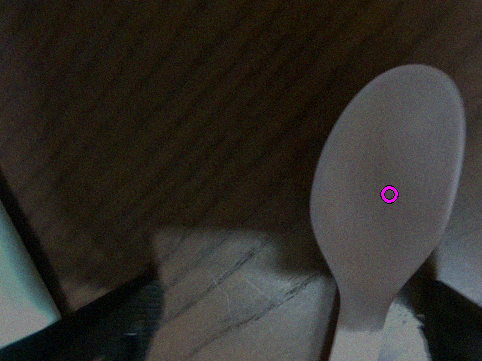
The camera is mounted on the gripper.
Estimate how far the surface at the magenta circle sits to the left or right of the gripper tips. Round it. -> Right by 1 inch
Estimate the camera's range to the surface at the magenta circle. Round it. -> 3 inches
